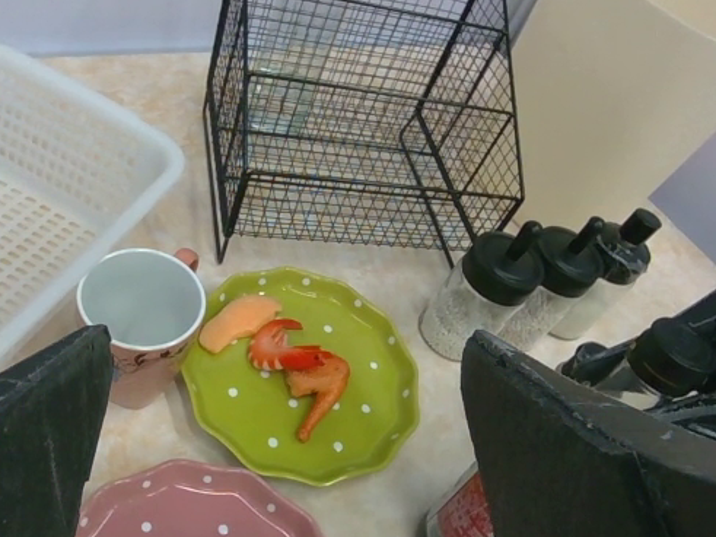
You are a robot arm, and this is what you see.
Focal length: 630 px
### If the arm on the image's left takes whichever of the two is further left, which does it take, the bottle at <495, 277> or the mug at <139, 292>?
The mug.

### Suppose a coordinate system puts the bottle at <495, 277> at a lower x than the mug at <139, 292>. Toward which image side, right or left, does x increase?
Left.

